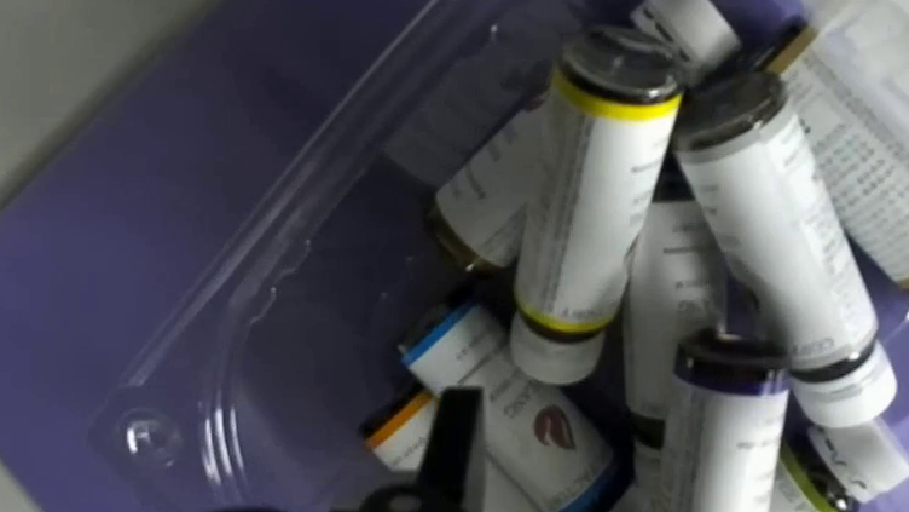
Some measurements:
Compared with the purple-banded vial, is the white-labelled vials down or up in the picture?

up

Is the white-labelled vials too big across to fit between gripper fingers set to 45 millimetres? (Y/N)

N

